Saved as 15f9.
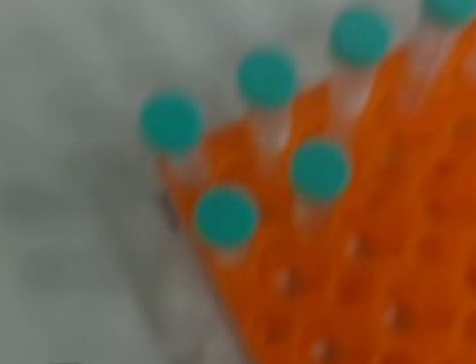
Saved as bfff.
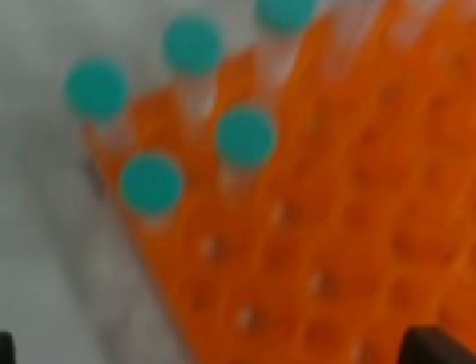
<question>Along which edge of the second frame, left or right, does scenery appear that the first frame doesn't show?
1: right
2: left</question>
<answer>1</answer>
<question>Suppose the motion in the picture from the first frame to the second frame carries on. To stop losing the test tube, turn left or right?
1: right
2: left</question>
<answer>2</answer>
